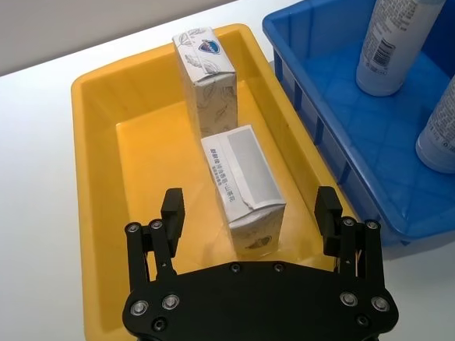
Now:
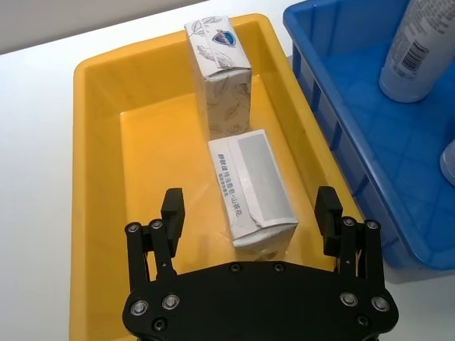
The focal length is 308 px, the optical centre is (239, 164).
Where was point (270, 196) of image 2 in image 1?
[259, 182]
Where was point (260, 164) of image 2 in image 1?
[248, 155]
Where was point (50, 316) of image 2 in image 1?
[62, 317]
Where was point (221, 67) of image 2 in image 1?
[208, 72]
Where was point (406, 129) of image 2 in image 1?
[383, 120]
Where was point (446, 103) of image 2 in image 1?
[418, 94]
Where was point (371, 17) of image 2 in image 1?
[343, 20]
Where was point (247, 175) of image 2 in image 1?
[237, 165]
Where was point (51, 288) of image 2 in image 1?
[61, 291]
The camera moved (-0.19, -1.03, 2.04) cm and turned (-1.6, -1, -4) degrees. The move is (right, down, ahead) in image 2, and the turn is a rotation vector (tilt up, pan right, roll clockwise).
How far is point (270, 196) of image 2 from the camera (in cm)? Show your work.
Match in image 1: (259, 182)
Lens distortion: small
Without the rotation = (259, 182) rotated by (1.6, 1, 4) degrees = (263, 175)
Parallax in y = 175 - 196 = -21 px
Pixels from centre = 175 - 164 = 11 px
Depth = (focal length × move down - pixels from centre × move ahead) / parallax = (308 × (-1.03) - 11 × 2.04) / (-21) = (-317.24 - 22.44) / (-21) = -339.68 / (-21) = 16.2 cm
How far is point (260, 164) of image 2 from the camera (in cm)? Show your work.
Match in image 1: (248, 155)
Lens distortion: small
Without the rotation = (248, 155) rotated by (1.6, 1, 4) degrees = (254, 147)
Parallax in y = 147 - 164 = -17 px
Pixels from centre = 147 - 164 = -17 px
Depth = (focal length × move down - pixels from centre × move ahead) / parallax = (308 × (-1.03) - (-17) × 2.04) / (-17) = (-317.24 - (-34.68)) / (-17) = -282.56 / (-17) = 16.6 cm
